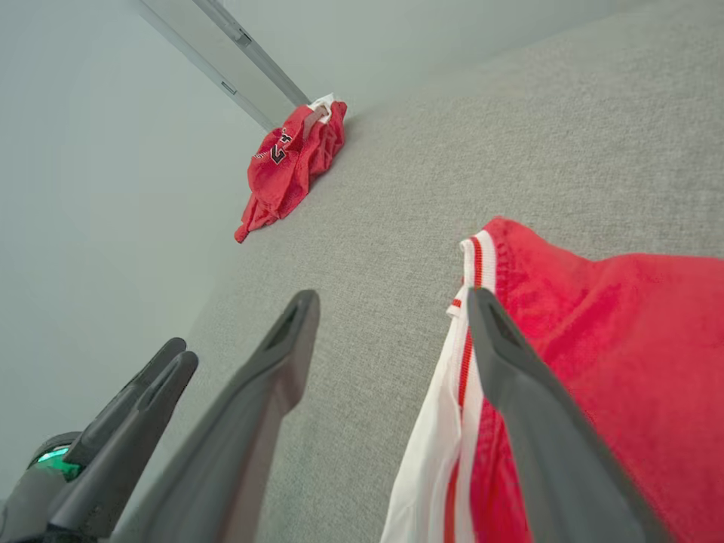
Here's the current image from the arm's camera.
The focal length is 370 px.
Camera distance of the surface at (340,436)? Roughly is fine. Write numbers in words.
twenty-three centimetres
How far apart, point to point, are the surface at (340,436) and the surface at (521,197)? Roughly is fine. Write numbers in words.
eighteen centimetres
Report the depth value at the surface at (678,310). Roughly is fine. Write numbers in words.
eleven centimetres
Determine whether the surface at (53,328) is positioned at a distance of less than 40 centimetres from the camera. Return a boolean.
false
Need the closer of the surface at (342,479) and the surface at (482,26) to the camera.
the surface at (342,479)
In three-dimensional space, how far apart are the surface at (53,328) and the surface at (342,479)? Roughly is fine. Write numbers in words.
seventy-five centimetres
